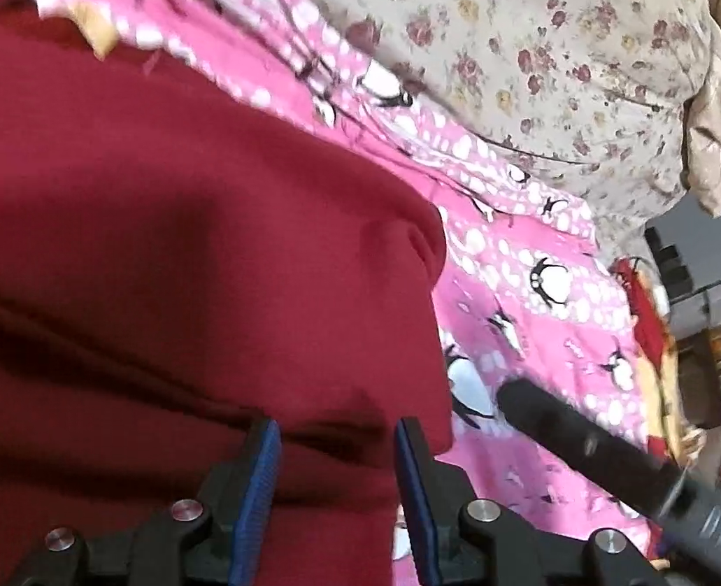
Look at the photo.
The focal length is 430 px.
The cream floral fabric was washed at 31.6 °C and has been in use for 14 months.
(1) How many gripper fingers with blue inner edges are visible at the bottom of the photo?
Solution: There are two gripper fingers with blue inner edges.
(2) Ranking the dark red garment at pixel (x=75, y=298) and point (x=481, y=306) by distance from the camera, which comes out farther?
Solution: point (x=481, y=306)
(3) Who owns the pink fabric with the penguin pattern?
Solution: I can't tell from the photo who owns it.
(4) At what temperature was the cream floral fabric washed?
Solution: 31.6 °C
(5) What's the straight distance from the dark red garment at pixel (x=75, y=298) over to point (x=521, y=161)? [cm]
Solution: 41.9
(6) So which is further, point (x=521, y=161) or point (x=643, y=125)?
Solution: point (x=643, y=125)
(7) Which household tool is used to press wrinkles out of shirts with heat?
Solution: An iron
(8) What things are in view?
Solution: Dark red cloth, pink penguin-print fabric, cream floral fabric, black gripper fingers
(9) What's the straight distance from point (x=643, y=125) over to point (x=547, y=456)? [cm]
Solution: 49.1
